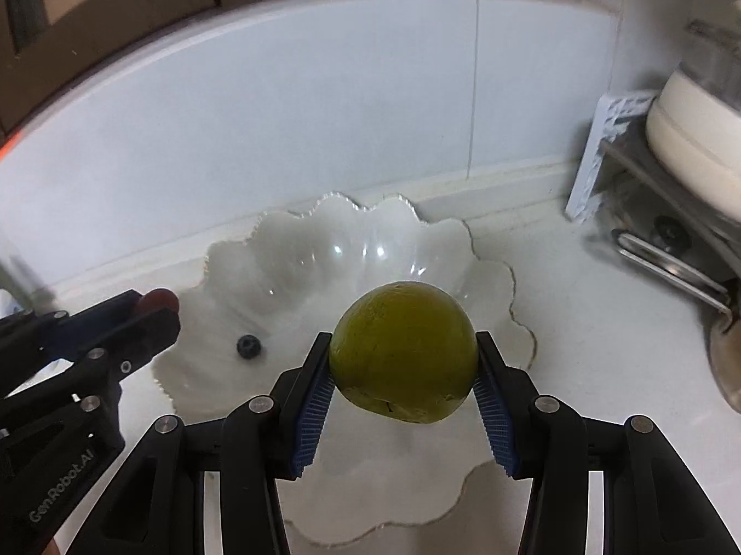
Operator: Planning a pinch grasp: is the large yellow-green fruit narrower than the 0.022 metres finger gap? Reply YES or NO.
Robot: NO
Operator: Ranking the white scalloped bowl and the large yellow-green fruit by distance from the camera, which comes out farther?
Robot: the white scalloped bowl
